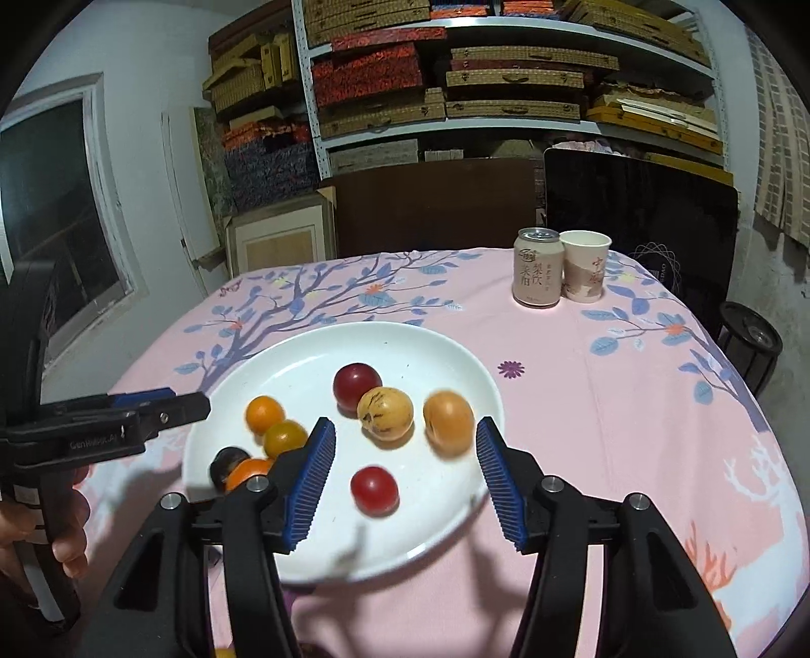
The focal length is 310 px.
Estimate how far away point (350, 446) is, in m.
0.23
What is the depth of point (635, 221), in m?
0.89
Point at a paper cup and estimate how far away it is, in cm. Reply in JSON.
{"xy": [586, 247], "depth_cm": 31.8}
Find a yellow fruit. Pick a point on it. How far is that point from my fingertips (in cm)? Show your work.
Where the fingertips would meet: at (409, 431), depth ≈ 12.9 cm
Yellow fruit: at (383, 410), depth ≈ 21.3 cm
Ahead = object depth − fingertip depth = 21.3 − 12.9 = 8.4 cm
Right of the fingertips ≈ -1.7 cm
Down from the fingertips ≈ 0.9 cm
Total distance = √(ahead² + right² + down²) = √(8.4² + (-1.7)² + 0.9²) = 8.6 cm
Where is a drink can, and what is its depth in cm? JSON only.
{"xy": [538, 247], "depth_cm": 33.0}
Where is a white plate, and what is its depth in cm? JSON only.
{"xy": [347, 544], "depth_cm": 16.2}
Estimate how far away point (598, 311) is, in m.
0.34
